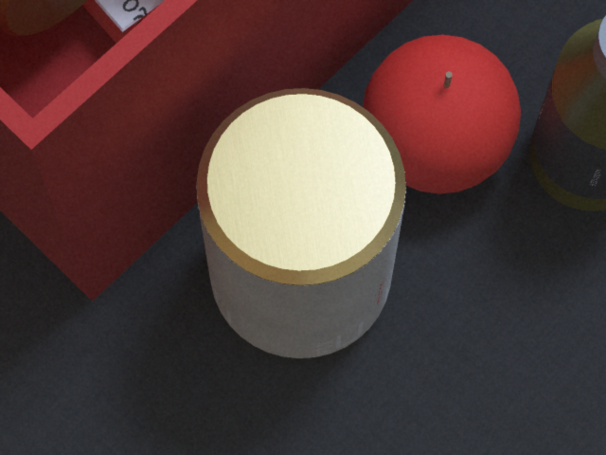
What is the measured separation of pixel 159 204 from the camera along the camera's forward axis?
68.1cm

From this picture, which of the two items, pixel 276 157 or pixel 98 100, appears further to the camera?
pixel 276 157

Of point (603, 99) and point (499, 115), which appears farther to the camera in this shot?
point (499, 115)

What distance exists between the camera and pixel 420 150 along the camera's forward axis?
674 mm

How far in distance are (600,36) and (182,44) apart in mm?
153

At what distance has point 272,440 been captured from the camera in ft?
2.251

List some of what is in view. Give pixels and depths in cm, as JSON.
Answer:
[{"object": "can", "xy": [300, 220], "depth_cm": 60.0}]

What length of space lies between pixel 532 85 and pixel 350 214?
0.551 feet

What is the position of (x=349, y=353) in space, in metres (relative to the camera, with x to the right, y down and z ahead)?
(0.019, 0.051, 0.698)

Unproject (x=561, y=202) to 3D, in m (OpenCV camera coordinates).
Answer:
(0.108, -0.010, 0.718)

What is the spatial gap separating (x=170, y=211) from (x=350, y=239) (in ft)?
0.408

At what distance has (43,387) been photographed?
69.3cm

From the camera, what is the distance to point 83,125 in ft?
1.846

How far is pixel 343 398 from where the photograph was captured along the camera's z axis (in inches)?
27.23

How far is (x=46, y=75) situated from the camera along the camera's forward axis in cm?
73.4

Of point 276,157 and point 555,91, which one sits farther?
point 555,91

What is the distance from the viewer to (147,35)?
556 mm

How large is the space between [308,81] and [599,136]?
5.23 inches
